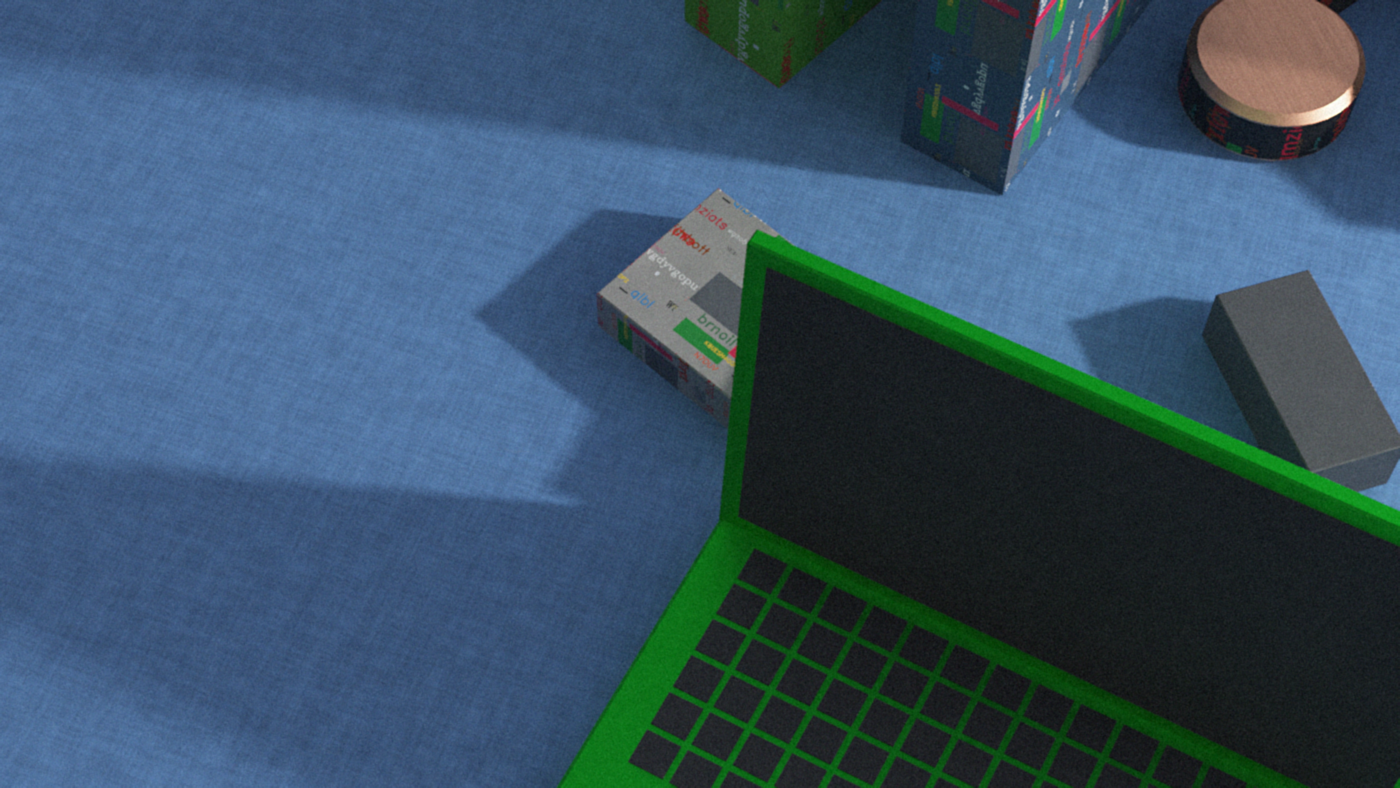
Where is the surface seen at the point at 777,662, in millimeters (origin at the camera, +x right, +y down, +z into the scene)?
(32, 112, 965)

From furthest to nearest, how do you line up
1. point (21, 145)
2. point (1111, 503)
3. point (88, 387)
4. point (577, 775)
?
point (21, 145) → point (88, 387) → point (577, 775) → point (1111, 503)

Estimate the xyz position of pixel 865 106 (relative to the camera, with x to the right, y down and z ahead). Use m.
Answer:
(0.081, -0.141, 1.136)

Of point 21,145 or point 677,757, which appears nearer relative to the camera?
point 677,757

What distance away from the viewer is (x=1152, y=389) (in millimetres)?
1051

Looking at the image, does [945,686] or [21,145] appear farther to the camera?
[21,145]

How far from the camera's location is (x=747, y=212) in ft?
3.501

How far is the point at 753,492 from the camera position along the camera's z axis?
0.973 m

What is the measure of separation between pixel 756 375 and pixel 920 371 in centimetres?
8.0

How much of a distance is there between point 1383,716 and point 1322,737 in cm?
3.5

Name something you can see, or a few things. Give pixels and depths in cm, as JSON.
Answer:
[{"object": "block", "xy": [1302, 381], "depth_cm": 101.3}]

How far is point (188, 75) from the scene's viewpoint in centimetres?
114.4

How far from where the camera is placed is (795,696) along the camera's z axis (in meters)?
0.957

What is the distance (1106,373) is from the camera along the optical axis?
1055 millimetres

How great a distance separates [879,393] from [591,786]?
7.98 inches

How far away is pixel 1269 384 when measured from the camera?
1012mm

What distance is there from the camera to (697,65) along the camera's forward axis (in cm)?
114.9

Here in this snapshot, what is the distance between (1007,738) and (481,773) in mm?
216
